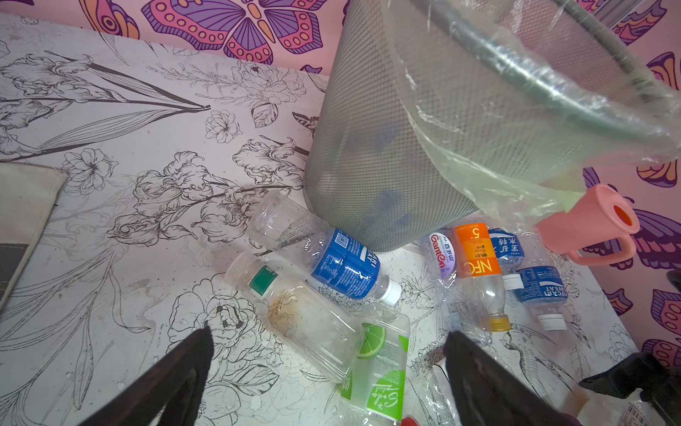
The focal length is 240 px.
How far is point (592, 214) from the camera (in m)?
0.44
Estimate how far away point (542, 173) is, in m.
0.16
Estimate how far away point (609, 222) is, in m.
0.42
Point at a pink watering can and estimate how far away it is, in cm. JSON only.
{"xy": [601, 218], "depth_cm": 43.1}
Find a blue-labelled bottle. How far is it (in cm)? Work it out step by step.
Pixel: (315, 246)
Opposite edges: (254, 208), (398, 299)
Size in the image = √((398 - 254)² + (299 - 208)²) = 170 px
True size ≈ 22.5 cm
Depth = focal length × true size / size in the image = 240 × 22.5 / 170 = 31.8 cm
